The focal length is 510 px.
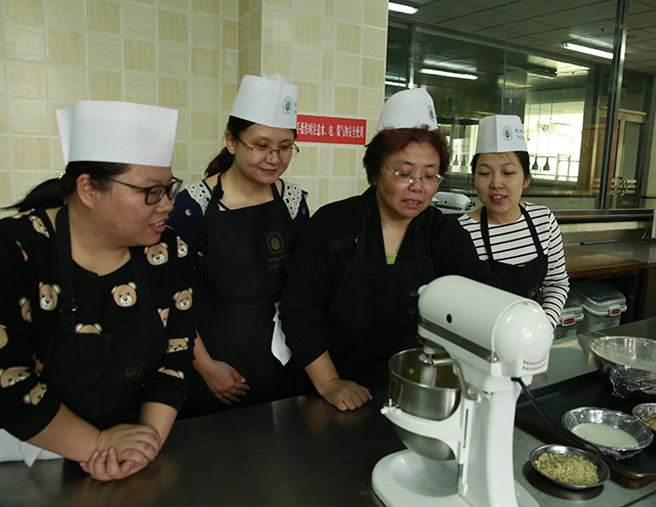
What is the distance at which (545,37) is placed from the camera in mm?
5336

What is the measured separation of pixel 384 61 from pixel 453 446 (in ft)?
8.52

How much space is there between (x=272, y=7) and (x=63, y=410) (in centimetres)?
220

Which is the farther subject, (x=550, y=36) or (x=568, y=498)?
(x=550, y=36)

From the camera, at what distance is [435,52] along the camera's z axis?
5.28 m

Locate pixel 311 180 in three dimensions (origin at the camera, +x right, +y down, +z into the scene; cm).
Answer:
(-9, -40, 283)

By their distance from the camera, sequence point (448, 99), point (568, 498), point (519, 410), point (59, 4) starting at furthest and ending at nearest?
point (448, 99) > point (59, 4) > point (519, 410) > point (568, 498)

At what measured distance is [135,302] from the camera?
3.70 feet

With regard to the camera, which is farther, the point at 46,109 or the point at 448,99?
the point at 448,99

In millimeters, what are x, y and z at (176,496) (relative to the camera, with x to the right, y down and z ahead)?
(-274, 441, 922)

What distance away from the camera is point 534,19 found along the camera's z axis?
17.0 feet

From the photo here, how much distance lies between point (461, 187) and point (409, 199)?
3.89 m

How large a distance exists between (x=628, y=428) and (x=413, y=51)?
4.44m

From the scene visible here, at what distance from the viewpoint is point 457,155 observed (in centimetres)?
524

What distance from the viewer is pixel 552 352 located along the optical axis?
1.67 metres

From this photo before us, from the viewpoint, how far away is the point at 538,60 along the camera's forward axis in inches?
201

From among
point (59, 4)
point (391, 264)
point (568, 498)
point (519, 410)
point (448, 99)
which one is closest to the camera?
point (568, 498)

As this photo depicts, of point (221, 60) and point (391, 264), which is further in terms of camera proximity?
point (221, 60)

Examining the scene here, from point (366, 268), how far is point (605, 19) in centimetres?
462

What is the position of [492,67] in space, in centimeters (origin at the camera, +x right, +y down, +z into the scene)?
(179, -204, 555)

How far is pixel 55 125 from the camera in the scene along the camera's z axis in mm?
2381

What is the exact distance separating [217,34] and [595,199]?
12.0ft

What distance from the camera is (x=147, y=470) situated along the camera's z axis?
1.00 meters
